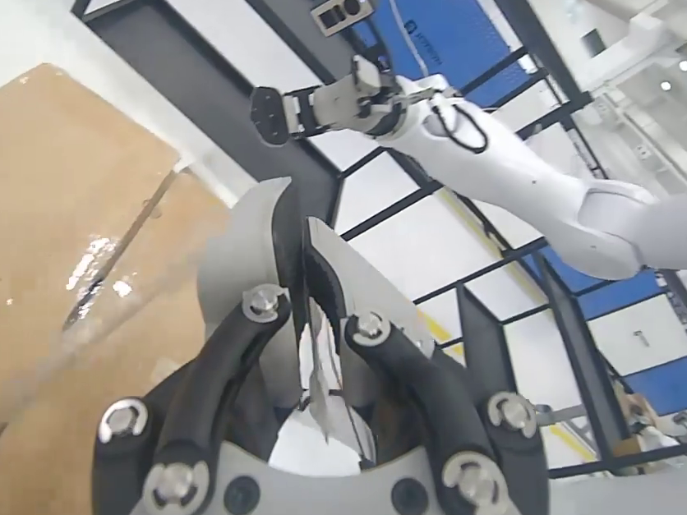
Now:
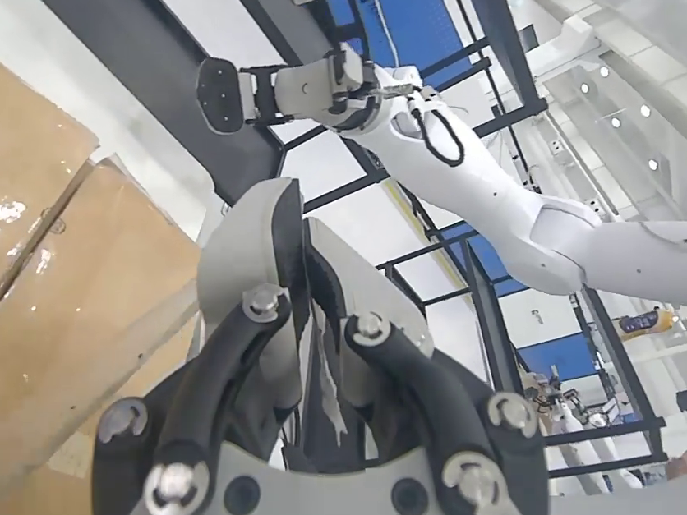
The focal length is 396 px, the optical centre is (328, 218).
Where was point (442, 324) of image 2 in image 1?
[525, 344]
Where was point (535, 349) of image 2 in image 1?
[643, 375]
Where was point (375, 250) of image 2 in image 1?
[442, 269]
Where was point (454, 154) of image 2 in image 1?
[478, 143]
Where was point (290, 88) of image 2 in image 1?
[325, 103]
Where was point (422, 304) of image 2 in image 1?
[501, 323]
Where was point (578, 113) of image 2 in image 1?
[662, 113]
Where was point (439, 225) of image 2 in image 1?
[514, 244]
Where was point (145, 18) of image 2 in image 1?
[213, 74]
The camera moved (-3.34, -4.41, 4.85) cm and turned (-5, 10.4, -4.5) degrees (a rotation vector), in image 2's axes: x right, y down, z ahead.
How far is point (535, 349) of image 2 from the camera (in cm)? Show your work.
In image 1: (643, 375)
Lens distortion: too large to triangulate
Estimated depth ≈ 477.6 cm
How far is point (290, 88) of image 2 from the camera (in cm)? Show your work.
In image 1: (325, 103)
Lens distortion: small
Without the rotation = (325, 103) rotated by (5, -10.4, 4.5) degrees = (262, 59)
Disparity in y = 59 − 88 = -29 px
Pixels from centre = 59 − 218 = -159 px
Depth = (focal length × move down − pixels from centre × move ahead) ÷ disparity = (396 × (-4.41) − (-159) × 4.85) ÷ (-29) = (-1746.36 − (-771.15)) ÷ (-29) = -975.21 ÷ (-29) = 33.6 cm
